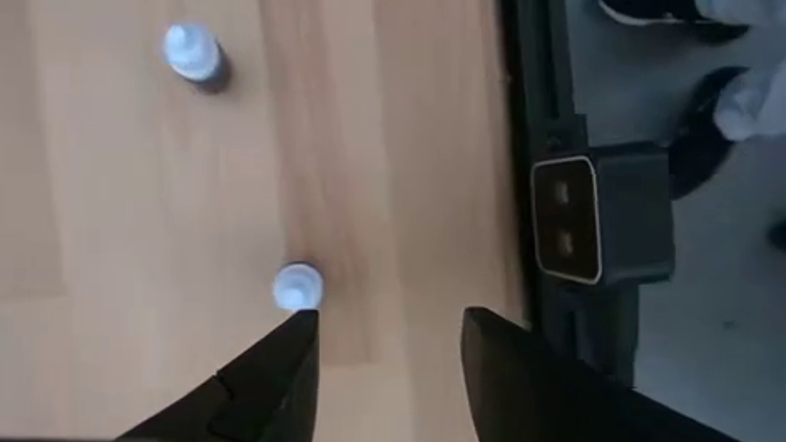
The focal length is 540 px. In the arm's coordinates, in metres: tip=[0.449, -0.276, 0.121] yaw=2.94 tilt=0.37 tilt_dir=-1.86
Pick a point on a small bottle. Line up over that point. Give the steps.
Small bottle: pixel (196, 57)
Spot straight below the gripper: (339, 291)
Gap right in the image ≈ -0.053 m
Gap up in the image ≈ 0.086 m
Image right, in the arm's axes = (cos(yaw), sin(yaw)) = (cos(2.94), sin(2.94)) = (-0.980, 0.200)
Image up, in the arm's axes = (-sin(yaw), cos(yaw)) = (-0.200, -0.980)
Move = gap right * image right + gap up * image up = -0.053 * (-0.980, 0.200) + 0.086 * (-0.200, -0.980) = (0.035, -0.095) m
New position = tip + move = (0.449, -0.276) + (0.035, -0.095) = (0.484, -0.371) m
Length of the move = sqrt(0.035^2 + (-0.095)^2) = 0.101 m
Already lined up (within 0.02 m)? 0.101 >= 0.02, so no
